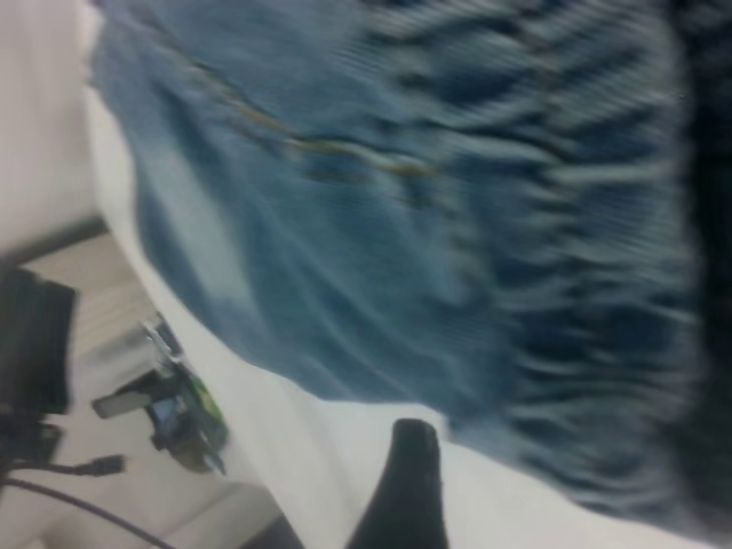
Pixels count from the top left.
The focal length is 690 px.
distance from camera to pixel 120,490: 3.229 m
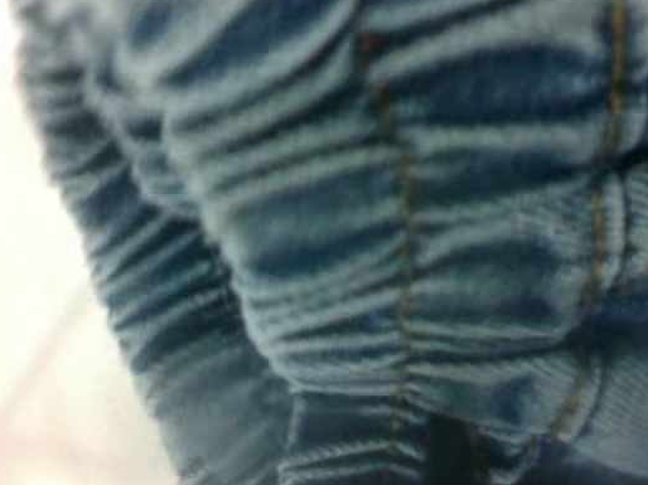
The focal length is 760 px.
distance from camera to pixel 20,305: 0.225 m
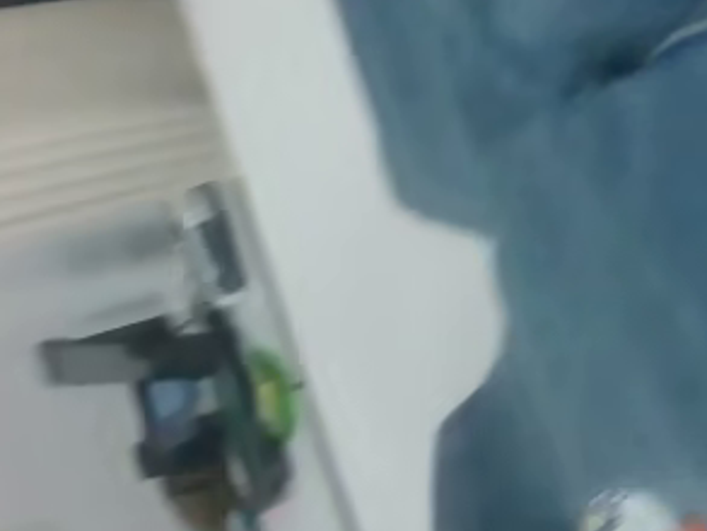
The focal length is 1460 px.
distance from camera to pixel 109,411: 3.390 m
